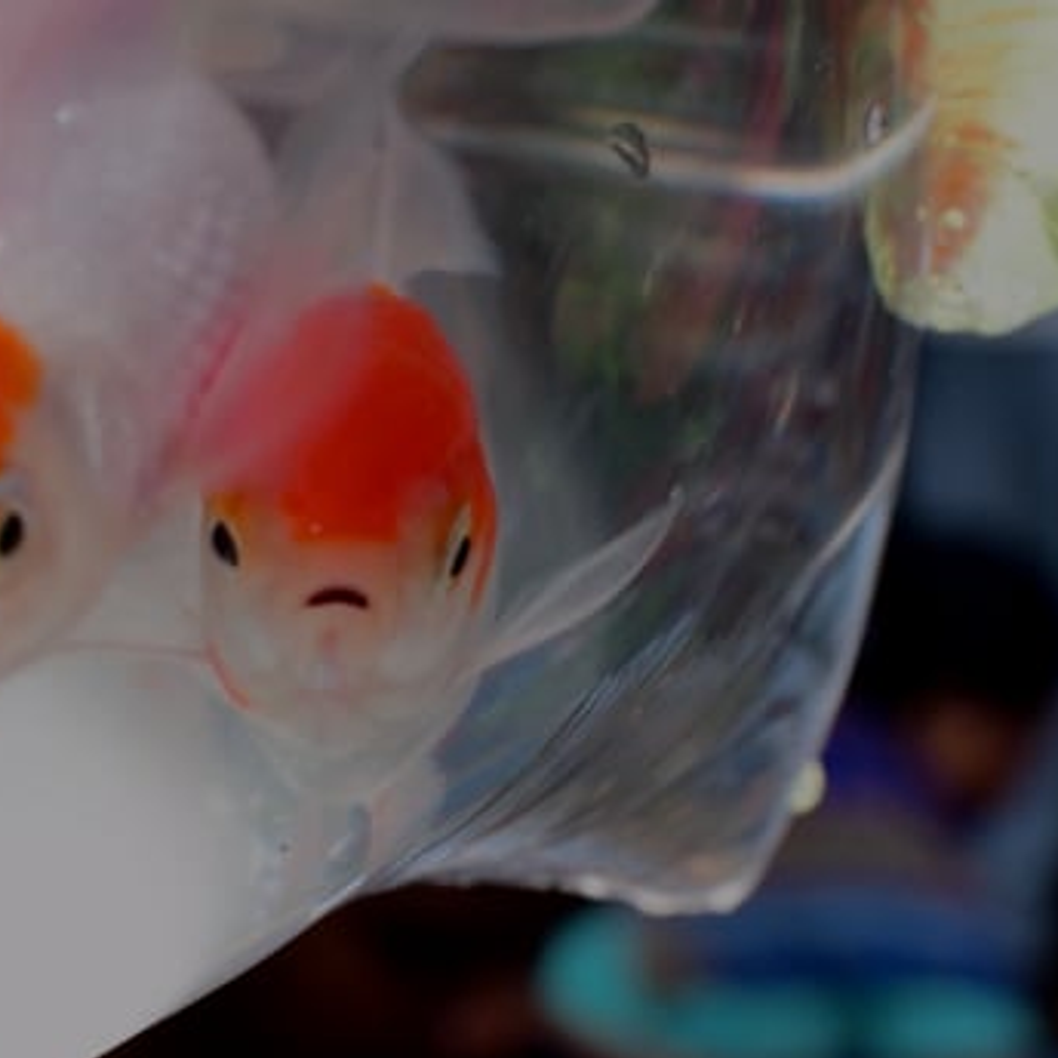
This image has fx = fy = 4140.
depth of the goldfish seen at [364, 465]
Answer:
Roughly 0.362 m from the viewpoint.
